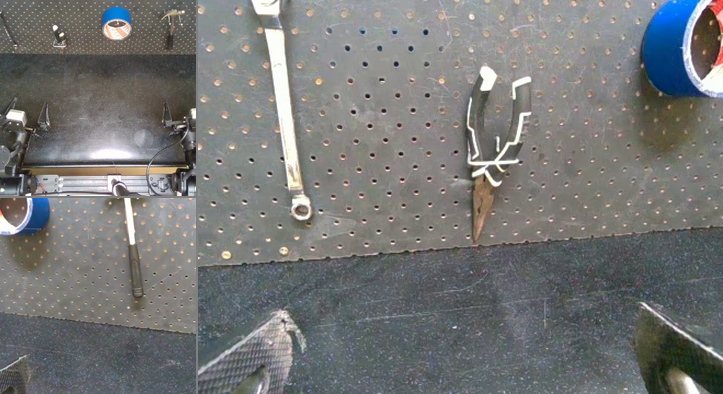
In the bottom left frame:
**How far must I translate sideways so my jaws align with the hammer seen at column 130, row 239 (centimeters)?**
right 0.7 cm

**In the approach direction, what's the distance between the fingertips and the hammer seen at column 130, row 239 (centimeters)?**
23.0 cm

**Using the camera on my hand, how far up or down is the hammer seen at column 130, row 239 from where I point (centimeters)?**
up 0.7 cm

